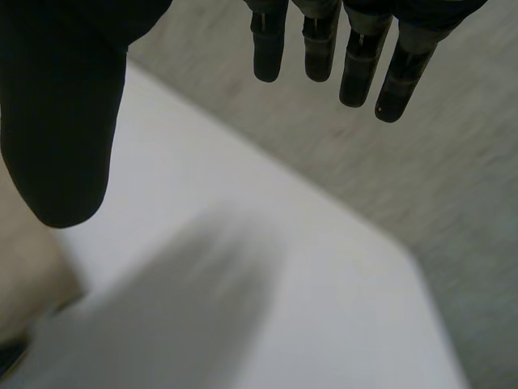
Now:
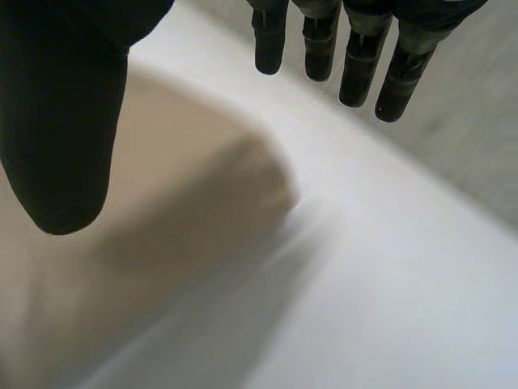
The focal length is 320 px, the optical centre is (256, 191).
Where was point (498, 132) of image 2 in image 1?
[283, 92]
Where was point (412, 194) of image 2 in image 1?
[203, 150]
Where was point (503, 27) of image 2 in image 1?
out of view
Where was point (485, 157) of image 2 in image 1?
[277, 116]
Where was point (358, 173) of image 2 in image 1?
[138, 128]
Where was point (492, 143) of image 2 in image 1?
[280, 102]
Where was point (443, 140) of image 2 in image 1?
[243, 102]
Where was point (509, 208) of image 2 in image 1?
[301, 161]
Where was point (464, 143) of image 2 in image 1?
[259, 103]
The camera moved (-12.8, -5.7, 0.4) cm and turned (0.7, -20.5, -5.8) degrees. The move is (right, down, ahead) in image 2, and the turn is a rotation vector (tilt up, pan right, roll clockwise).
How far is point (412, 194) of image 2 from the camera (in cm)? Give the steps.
Same point in image 1: (203, 150)
Lens distortion: small
Corrected for the turn = (203, 150) rotated by (-0.7, 20.5, 5.8) degrees = (323, 154)
Parallax in x = 323 - 412 = -89 px
Pixels from centre = 323 - 256 = 67 px
Depth = (focal length × move right - pixels from centre × move ahead) / parallax = (320 × (-12.8) - 67 × 0.4) / (-89) = (-4096 - 26.8) / (-89) = -4122.8 / (-89) = 46.3 cm
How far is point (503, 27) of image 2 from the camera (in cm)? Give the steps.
Same point in image 1: out of view, so can't triangulate
Estimated depth ≈ 46.5 cm
